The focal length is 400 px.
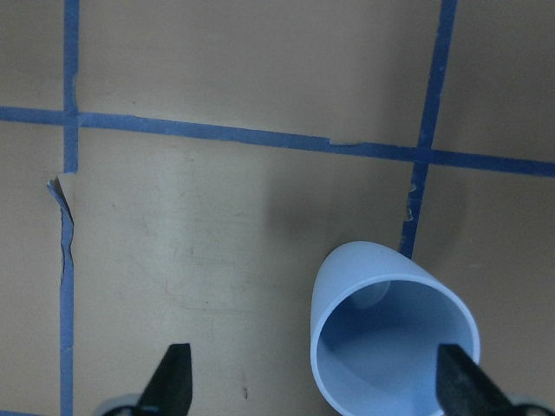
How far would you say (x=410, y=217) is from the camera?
28.0cm

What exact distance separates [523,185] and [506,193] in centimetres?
1.3

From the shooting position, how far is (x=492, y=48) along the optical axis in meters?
0.259

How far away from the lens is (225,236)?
0.935ft

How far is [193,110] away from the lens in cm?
26.9

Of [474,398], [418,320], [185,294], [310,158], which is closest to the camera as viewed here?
[474,398]

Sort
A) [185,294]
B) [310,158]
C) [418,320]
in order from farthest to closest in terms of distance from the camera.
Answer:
[185,294], [310,158], [418,320]

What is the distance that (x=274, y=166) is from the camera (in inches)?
10.83

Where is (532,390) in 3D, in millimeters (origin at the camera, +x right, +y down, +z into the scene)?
(193, 138, 306)

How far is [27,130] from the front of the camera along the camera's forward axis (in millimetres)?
272

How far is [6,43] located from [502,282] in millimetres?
377

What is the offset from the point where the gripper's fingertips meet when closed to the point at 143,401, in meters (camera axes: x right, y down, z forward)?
(-0.050, -0.005, -0.050)

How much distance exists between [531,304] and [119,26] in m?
0.344

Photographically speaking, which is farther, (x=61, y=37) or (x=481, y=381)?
(x=61, y=37)

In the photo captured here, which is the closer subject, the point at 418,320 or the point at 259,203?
the point at 418,320

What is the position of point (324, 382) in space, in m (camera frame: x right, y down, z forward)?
(0.022, 0.084, 0.196)

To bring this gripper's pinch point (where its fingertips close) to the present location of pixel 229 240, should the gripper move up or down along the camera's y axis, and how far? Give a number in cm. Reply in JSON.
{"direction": "up", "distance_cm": 3.6}

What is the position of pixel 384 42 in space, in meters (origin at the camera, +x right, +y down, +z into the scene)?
(0.068, -0.108, 0.259)

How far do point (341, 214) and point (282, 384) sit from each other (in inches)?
5.47

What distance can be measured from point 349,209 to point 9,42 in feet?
0.827

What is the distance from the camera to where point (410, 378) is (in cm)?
22.3

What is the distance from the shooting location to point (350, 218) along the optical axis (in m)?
0.281

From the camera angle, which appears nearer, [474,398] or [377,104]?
[474,398]

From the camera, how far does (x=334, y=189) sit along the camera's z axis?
0.278 metres

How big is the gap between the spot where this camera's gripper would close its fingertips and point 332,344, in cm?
9.4

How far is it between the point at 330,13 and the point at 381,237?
0.153m

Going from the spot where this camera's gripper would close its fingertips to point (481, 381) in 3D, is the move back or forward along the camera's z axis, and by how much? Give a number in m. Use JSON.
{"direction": "back", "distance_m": 0.043}
